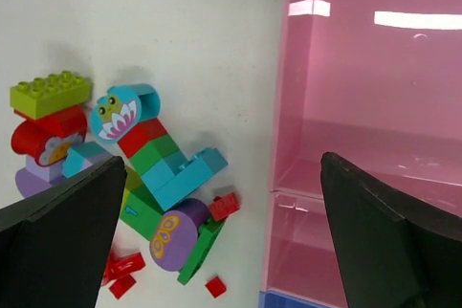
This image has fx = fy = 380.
(1) Pushing the pink plastic bin near [408, 77] from its right side in the image, would it travel toward the middle or the edge of the photo?
Solution: the middle
(2) If the red plastic brick near [123, 283] got shoved toward the yellow-green brick near [36, 99], would it move to the right from the camera's view?
Solution: no
(3) Hauling the red plastic brick near [123, 283] over to the yellow-green brick near [36, 99], which side of the red plastic brick near [123, 283] is the leading side, right or left?
Solution: left
